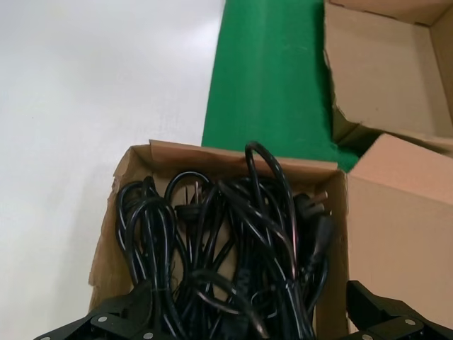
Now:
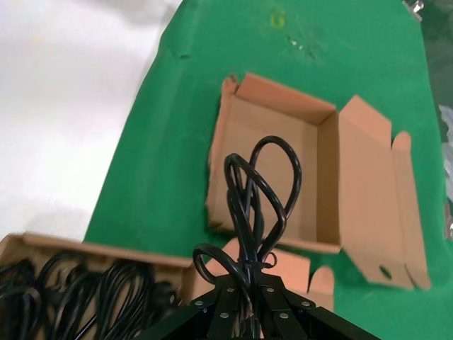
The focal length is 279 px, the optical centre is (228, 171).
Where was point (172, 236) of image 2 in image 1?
[295, 151]
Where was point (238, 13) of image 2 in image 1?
out of view
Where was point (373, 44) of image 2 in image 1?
out of view
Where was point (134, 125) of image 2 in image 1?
[228, 39]
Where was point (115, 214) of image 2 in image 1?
[228, 131]
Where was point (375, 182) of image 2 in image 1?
out of view
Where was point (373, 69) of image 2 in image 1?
out of view
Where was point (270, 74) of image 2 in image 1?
out of view
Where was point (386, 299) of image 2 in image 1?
out of view
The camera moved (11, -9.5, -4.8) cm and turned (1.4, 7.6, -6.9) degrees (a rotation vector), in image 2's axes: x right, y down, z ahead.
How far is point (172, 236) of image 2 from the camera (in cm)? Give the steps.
Match in image 1: (295, 151)
Lens distortion: small
Corrected for the turn = (295, 151) rotated by (-1.4, -7.6, 6.9) degrees = (258, 164)
Shift in x = 258 - 172 = 86 px
Pixels from centre = 258 - 228 = 30 px
Depth = (focal length × move right - pixels from centre × move ahead) / shift = (279 × 11 - 30 × (-4.8)) / 86 = (3069 - (-144)) / 86 = 3213 / 86 = 37.4 cm
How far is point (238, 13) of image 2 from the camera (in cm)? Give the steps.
Match in image 1: out of view, so can't triangulate
Depth by eye ≈ 55.9 cm
